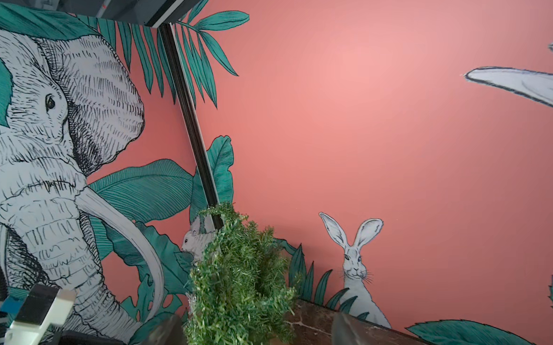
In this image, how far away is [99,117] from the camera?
2.131 feet

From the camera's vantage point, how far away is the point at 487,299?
521 mm

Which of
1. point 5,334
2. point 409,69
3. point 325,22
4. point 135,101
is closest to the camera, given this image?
point 5,334

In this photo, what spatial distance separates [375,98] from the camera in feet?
1.830

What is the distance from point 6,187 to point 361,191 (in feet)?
2.772

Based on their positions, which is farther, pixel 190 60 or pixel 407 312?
pixel 190 60

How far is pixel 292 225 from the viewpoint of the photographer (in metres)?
0.767

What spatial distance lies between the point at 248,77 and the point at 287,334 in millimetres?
644

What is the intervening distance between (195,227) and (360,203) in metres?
0.605

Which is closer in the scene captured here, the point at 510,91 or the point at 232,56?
the point at 510,91

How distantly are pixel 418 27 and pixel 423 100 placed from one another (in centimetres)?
12.3

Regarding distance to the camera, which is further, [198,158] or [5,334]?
[198,158]

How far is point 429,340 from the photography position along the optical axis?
0.602 m

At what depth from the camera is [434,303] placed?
1.899ft

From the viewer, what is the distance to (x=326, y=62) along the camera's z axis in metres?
0.597

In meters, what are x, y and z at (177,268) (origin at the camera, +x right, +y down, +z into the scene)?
(-0.365, 0.331, 0.816)

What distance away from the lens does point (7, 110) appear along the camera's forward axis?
1.632 feet

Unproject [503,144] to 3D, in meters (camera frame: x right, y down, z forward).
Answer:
(0.389, -0.042, 0.461)

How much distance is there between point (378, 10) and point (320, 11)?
12.5 centimetres

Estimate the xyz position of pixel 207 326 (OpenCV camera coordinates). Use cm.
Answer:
(-6.7, 13.8, 21.1)

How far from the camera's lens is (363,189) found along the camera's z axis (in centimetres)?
61.6

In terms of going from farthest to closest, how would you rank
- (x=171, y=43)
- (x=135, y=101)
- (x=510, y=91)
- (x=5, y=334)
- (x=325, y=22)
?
(x=171, y=43) → (x=135, y=101) → (x=325, y=22) → (x=510, y=91) → (x=5, y=334)

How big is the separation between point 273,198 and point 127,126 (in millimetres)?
508
